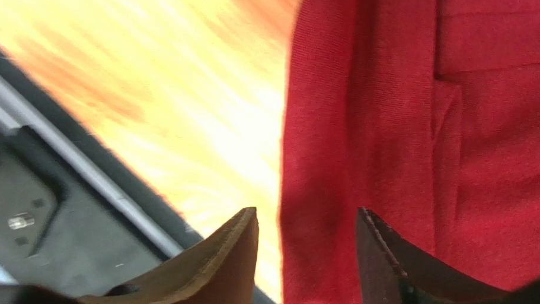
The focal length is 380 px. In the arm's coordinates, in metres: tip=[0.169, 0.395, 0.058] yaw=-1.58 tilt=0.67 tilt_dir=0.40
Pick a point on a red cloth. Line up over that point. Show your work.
Red cloth: pixel (489, 114)
Going straight down, the gripper lands at: (319, 200)
Offset right in the picture: about 0.067 m
Offset up in the picture: about 0.038 m
Picture right, in the arm's axes = (cos(yaw), sin(yaw)) = (cos(-1.58), sin(-1.58)) = (-0.009, -1.000)
Picture up, in the arm's axes = (-sin(yaw), cos(yaw)) = (1.000, -0.009)
Move = offset right * picture right + offset up * picture up = 0.067 * (-0.009, -1.000) + 0.038 * (1.000, -0.009) = (0.037, -0.067) m
Target = tip + move = (0.169, 0.395) + (0.037, -0.067) = (0.206, 0.328) m
Length of the move = sqrt(0.037^2 + (-0.067)^2) = 0.077 m
Lined up before moving (within 0.02 m)? 0.077 >= 0.02, so no
